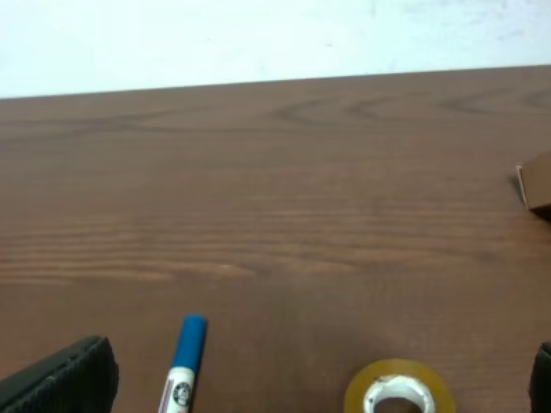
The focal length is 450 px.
Lining the jaws up with the tape at [406, 379] requires a translation of 1.8 inches to the right and 4.5 inches down.
The gap from the gripper tips to the blue marker at [176, 397] is around 7.0 inches.
Moving straight along its axis, the tool tip reaches the level of the tape at [406, 379] after 4.0 inches.
